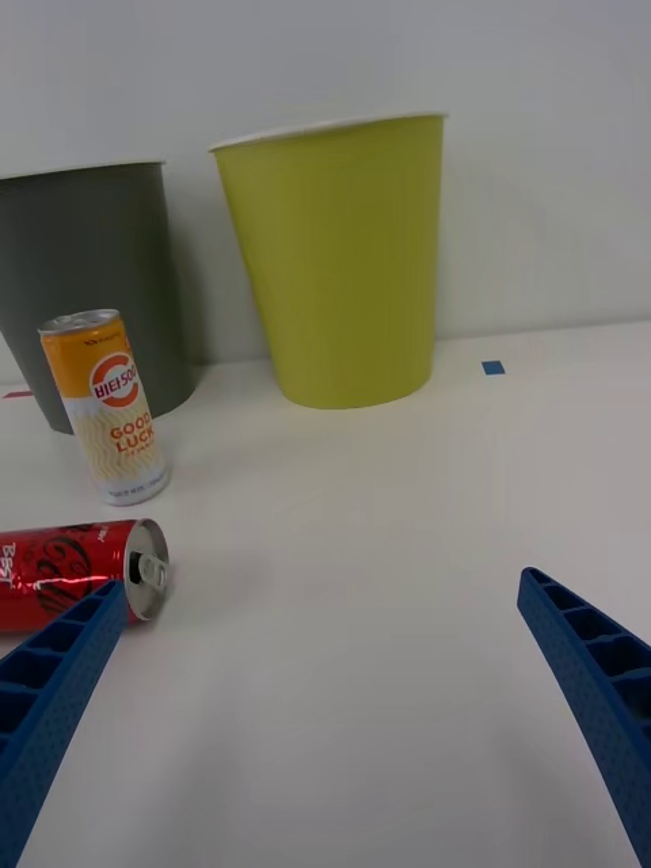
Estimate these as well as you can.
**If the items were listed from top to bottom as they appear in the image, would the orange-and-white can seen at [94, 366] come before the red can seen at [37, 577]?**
yes

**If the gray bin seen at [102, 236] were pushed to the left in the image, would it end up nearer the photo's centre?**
no

